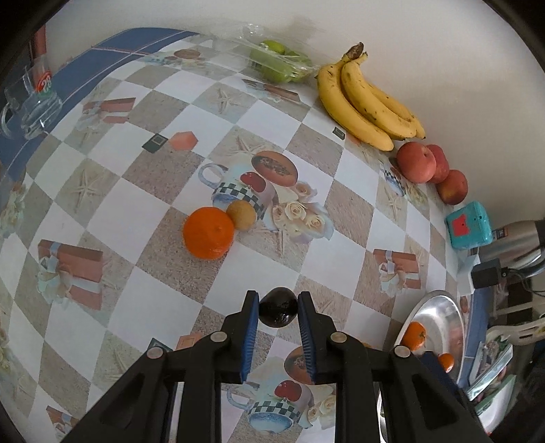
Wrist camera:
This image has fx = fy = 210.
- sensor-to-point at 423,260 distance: 25.4 centimeters.
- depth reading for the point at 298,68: 24.8 centimeters.
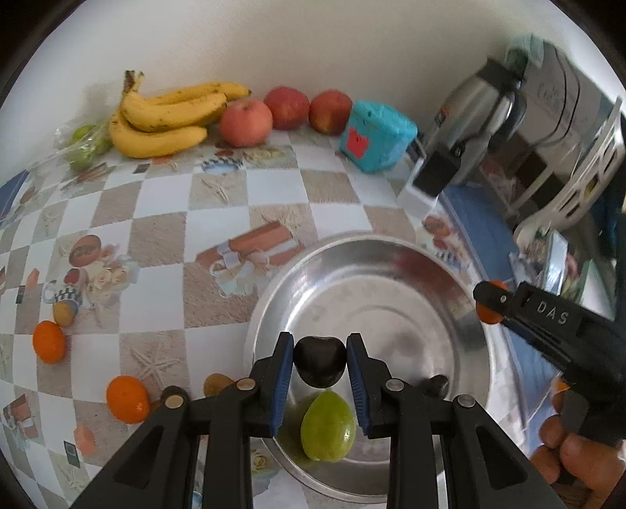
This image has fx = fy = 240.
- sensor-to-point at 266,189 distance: 25.5 centimeters.
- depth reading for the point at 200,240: 20.9 centimeters.
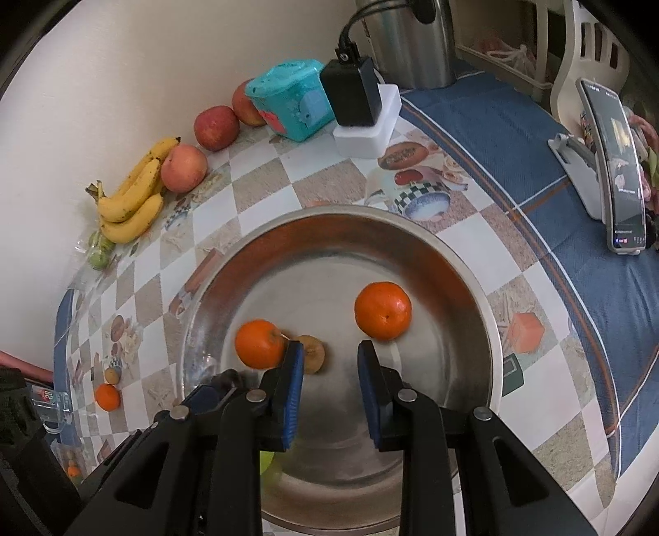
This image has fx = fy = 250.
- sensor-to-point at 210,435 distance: 6.5 centimeters.
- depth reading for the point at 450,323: 14.8 centimeters.
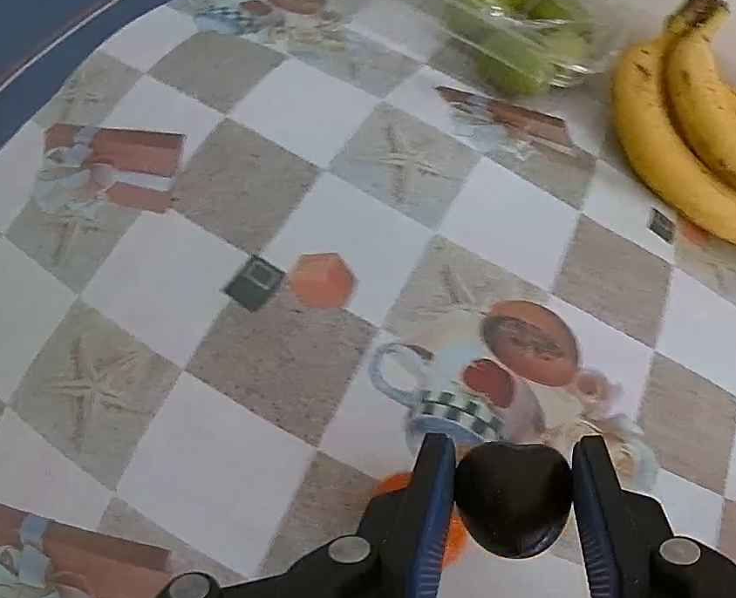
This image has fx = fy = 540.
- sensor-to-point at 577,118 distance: 33.6 centimeters.
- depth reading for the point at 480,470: 11.5 centimeters.
